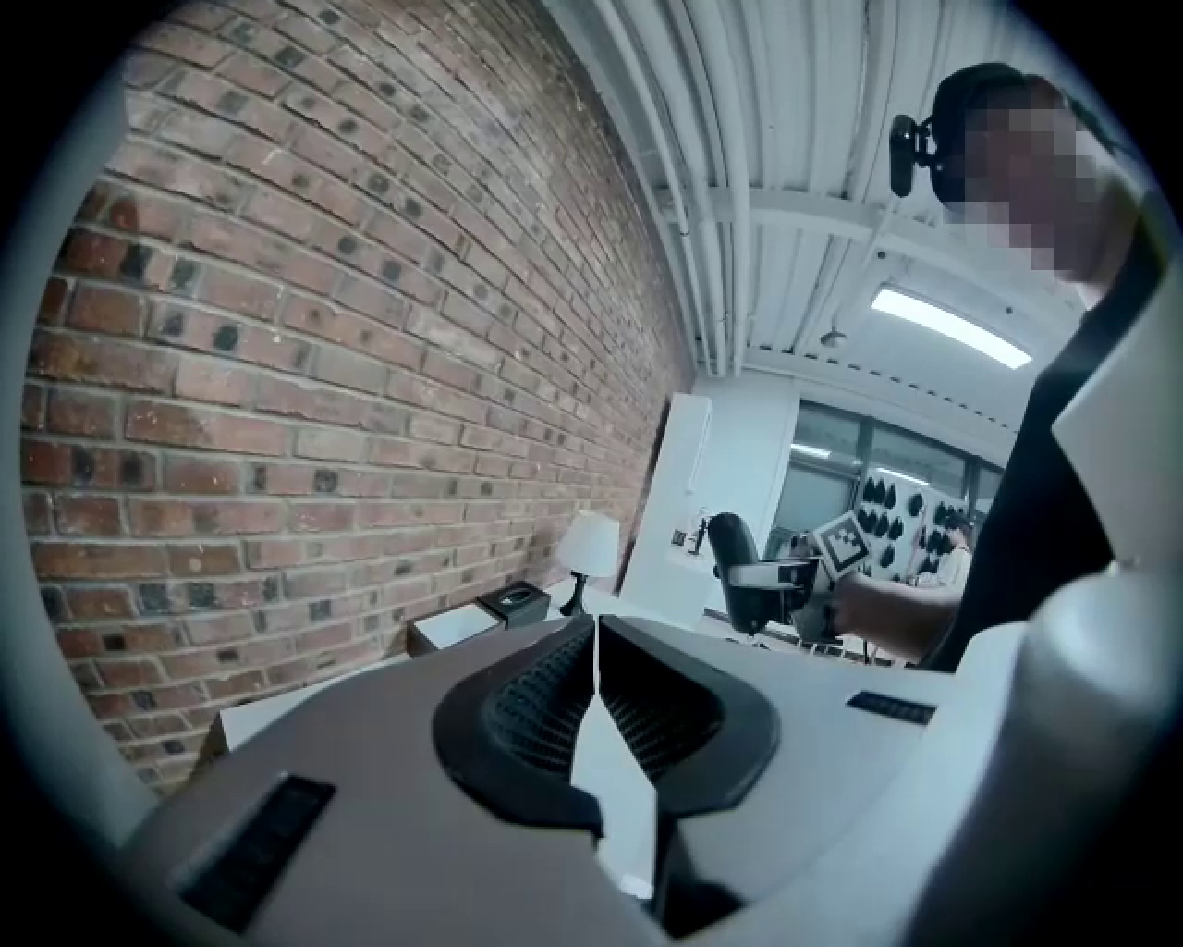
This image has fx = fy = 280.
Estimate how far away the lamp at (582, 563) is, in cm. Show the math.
Actual span ≈ 17.6 cm
Edges: (562, 563), (616, 563)
Span in pixels = 616 − 562 = 54 px
Distance = focal length × actual span / span in pixels = 280 × 17.6 / 54 = 91.3 cm
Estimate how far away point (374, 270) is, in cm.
31.6
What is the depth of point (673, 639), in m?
0.087
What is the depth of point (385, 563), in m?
0.461
